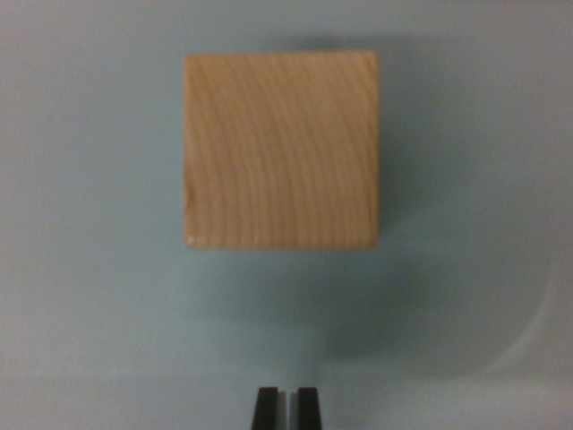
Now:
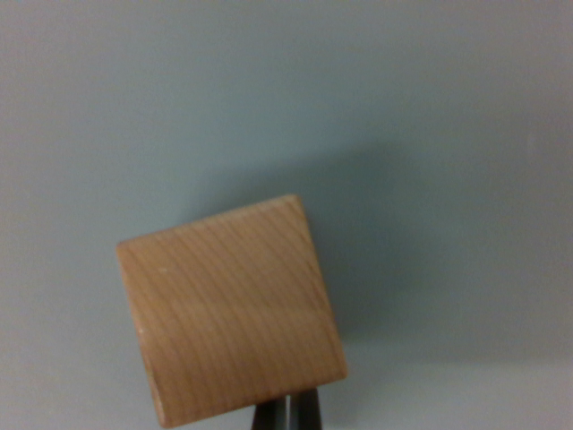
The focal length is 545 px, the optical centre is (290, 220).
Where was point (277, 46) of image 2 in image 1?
out of view
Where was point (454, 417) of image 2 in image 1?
[451, 107]
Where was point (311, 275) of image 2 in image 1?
moved
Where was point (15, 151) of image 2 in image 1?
out of view
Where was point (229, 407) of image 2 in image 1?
moved
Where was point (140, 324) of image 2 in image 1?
moved
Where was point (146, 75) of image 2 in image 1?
out of view
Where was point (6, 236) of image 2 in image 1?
out of view
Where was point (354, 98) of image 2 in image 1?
out of view
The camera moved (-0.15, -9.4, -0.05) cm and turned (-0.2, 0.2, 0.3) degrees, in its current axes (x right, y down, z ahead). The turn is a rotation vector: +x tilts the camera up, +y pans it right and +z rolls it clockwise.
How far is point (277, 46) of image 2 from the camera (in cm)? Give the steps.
Match in image 1: out of view, so can't triangulate
Estimated depth ≈ 16.8 cm
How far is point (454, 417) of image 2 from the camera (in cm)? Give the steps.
Match in image 1: (451, 107)
Lens distortion: small
Corrected for the turn = (451, 107) rotated by (0.2, -0.2, -0.3) degrees = (448, 104)
Disparity in y = 104 - 417 = -313 px
Pixels from centre = 104 - 220 = -116 px
Depth = (focal length · move down - pixels from centre · move ahead) / disparity = (545 · (-9.4) - (-116) · (-0.05)) / (-313) = (-5123 - 5.8) / (-313) = -5128.8 / (-313) = 16.4 cm
